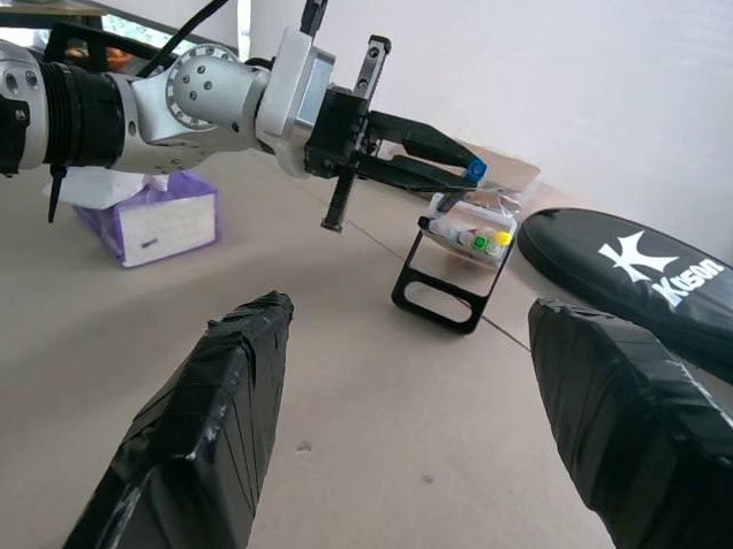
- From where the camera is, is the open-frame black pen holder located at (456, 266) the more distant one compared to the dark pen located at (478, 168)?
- yes
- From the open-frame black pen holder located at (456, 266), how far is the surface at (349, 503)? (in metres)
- roughly 0.193 metres
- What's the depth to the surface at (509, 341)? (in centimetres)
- roughly 36.9 centimetres
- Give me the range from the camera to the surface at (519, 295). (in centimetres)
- roughly 43.5 centimetres
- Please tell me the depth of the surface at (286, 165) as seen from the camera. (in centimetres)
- roughly 28.7 centimetres
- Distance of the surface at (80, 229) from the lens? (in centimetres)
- roughly 39.7 centimetres
